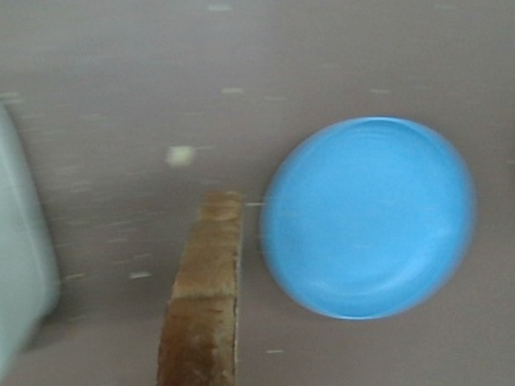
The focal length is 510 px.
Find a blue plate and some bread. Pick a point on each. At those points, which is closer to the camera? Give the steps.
Blue plate: pixel (366, 220), depth ≈ 50.2 cm
Bread: pixel (196, 353), depth ≈ 12.0 cm
Compare the depths: 12.0 < 50.2
Closer: bread
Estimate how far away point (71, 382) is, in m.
0.52
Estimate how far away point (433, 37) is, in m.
0.47
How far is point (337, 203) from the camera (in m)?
0.49
